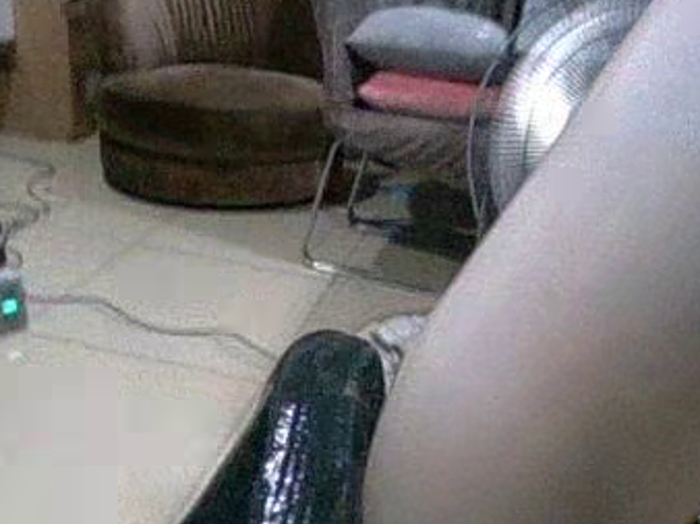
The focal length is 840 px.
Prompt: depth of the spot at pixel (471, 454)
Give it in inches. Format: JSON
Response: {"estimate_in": 2.4}

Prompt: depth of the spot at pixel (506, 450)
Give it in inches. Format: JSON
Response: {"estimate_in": 2.4}

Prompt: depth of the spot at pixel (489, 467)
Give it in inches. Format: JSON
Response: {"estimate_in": 2.4}

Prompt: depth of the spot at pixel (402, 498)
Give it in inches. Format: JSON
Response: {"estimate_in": 2.4}

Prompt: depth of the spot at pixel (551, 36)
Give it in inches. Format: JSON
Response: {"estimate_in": 38.5}

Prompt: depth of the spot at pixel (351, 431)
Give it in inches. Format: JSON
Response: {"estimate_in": 2.5}

